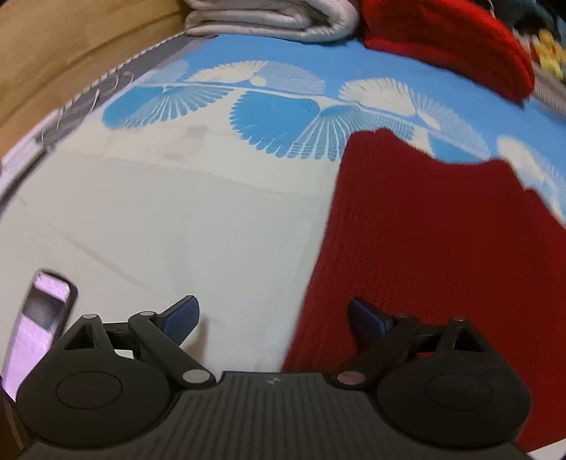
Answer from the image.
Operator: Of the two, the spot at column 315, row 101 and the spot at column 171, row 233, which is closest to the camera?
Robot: The nearer one is the spot at column 171, row 233.
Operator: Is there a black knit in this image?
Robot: no
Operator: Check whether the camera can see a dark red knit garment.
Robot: yes
